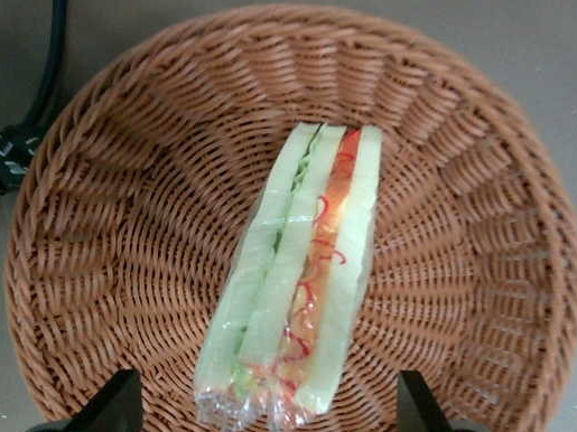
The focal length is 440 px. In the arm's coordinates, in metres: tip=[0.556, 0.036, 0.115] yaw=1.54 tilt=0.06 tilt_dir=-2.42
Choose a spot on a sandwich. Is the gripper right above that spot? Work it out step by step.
Sandwich: pixel (294, 282)
Where the gripper would land: (273, 376)
Error right in the picture ≈ 0.008 m
Error up in the picture ≈ 0.034 m
Picture right, in the arm's axes = (cos(yaw), sin(yaw)) = (cos(1.54), sin(1.54)) = (0.031, 1.000)
Picture up, in the arm's axes = (-sin(yaw), cos(yaw)) = (-1.000, 0.031)
Move = error right * picture right + error up * picture up = 0.008 * (0.031, 1.000) + 0.034 * (-1.000, 0.031) = (-0.034, 0.009) m
Target = tip + move = (0.556, 0.036) + (-0.034, 0.009) = (0.522, 0.045) m
Length of the move = sqrt((-0.034)^2 + 0.009^2) = 0.035 m
Lined up (within 0.02 m)? 0.035 >= 0.02, so no
